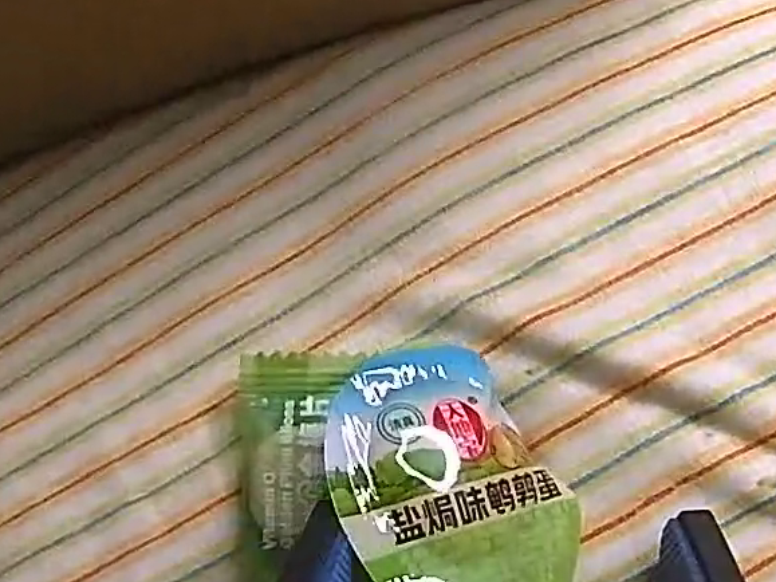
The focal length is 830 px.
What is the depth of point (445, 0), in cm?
16.4
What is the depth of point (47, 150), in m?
0.167
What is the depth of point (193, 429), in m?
0.143
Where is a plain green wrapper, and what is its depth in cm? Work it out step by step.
Pixel: (275, 463)
Edges: (272, 552), (302, 351)
Size in the image = sqrt((302 - 272)^2 + (552 - 351)^2) = 203 px
True size: about 3.5 cm
Depth = focal length * true size / size in the image = 830 * 3.5 / 203 = 14.3 cm
